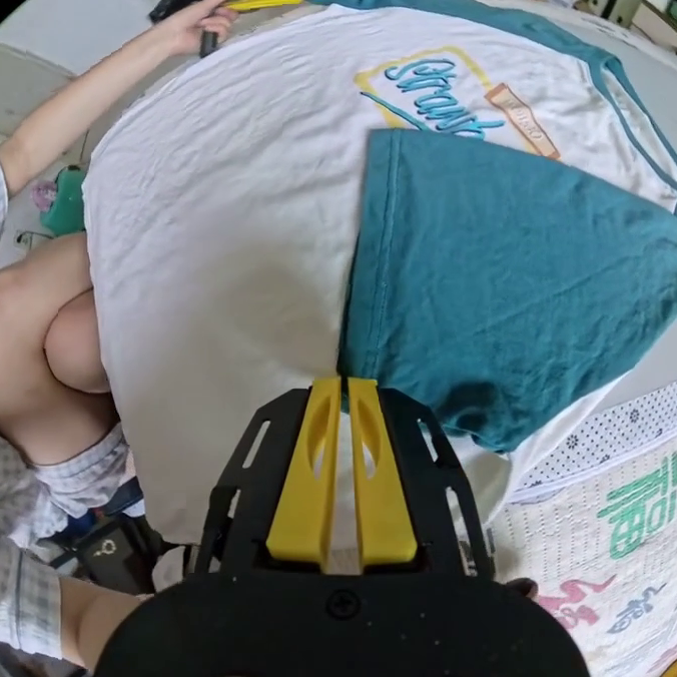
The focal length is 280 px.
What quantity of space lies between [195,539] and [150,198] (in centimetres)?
35.7

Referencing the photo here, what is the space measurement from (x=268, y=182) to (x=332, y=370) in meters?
0.155

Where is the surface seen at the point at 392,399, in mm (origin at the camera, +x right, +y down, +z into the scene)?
(20, 22, 101)

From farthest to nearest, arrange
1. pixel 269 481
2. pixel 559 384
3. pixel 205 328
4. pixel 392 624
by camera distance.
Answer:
1. pixel 205 328
2. pixel 559 384
3. pixel 269 481
4. pixel 392 624

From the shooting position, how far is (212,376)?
0.703 feet

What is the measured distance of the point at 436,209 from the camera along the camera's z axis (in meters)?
0.176

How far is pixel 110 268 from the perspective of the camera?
9.83 inches

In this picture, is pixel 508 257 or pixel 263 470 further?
pixel 508 257

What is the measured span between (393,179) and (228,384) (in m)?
0.194

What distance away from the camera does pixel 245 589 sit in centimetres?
3.9

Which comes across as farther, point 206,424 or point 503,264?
point 206,424

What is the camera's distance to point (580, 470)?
0.151 m

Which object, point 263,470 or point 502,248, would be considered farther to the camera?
point 502,248

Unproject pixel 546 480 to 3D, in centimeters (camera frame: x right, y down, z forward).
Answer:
(15.8, 10.1, 15.9)

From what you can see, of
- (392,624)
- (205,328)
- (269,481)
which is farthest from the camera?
(205,328)

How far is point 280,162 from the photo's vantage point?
204 millimetres

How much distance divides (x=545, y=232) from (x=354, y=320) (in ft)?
0.491

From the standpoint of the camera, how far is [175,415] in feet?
0.741

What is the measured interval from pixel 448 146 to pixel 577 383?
19.0 centimetres

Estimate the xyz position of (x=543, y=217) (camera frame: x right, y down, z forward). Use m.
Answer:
(0.141, -0.091, 0.160)

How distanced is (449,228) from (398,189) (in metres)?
0.044

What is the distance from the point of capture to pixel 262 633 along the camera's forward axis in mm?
31

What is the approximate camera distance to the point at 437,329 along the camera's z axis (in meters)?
0.175
